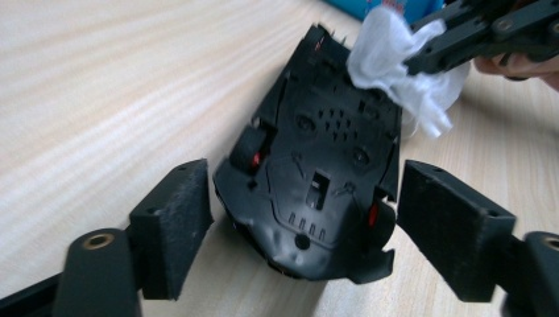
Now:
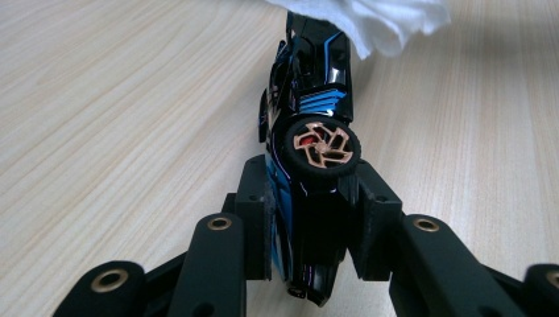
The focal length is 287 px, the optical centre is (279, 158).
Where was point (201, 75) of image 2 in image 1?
[228, 43]
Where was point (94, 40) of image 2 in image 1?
out of view
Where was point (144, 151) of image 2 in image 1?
[157, 101]
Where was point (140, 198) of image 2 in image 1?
[147, 152]
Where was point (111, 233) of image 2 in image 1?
[107, 182]
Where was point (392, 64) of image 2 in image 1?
hidden
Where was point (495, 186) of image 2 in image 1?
hidden
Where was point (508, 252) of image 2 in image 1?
hidden
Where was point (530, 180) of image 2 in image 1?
hidden
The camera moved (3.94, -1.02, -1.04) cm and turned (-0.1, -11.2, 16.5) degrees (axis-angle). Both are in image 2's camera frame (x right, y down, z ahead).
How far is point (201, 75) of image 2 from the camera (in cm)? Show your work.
Same point in image 1: (228, 43)
Lens distortion: small
With the camera's turn undone = (228, 43) rotated by (0.1, 11.2, -16.5) degrees = (254, 56)
Parallax in x = 254 - 201 = 53 px
Pixels from centre = 254 - 279 = -25 px
Depth = (focal length * move right - pixels from centre * move ahead) / parallax = (287 * 3.94 - (-25) * (-1.04)) / 53 = (1130.78 - 26) / 53 = 1104.78 / 53 = 20.8 cm
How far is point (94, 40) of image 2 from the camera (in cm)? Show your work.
Same point in image 1: out of view, so can't triangulate
Estimated depth ~ 23.7 cm
